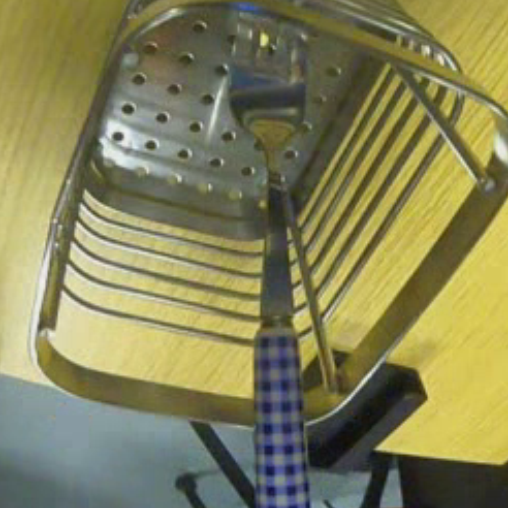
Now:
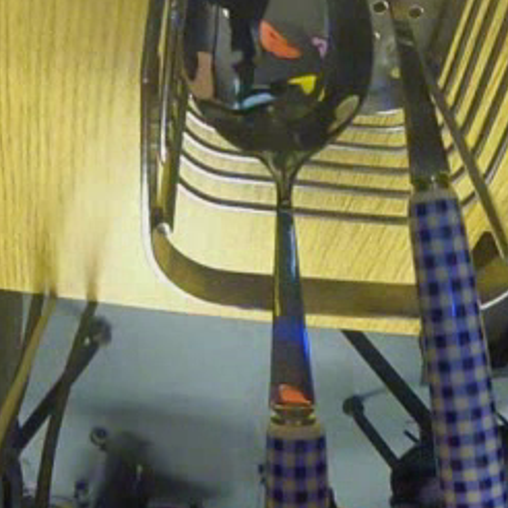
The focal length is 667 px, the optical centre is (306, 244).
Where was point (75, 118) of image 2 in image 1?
out of view
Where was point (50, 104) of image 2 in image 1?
out of view
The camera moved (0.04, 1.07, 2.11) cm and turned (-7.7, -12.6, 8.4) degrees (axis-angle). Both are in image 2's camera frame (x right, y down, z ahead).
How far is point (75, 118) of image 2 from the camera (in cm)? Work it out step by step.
In image 1: out of view, so can't triangulate
Estimated depth ≈ 18.3 cm
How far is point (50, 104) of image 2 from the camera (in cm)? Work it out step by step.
In image 1: out of view, so can't triangulate
Estimated depth ≈ 17.8 cm
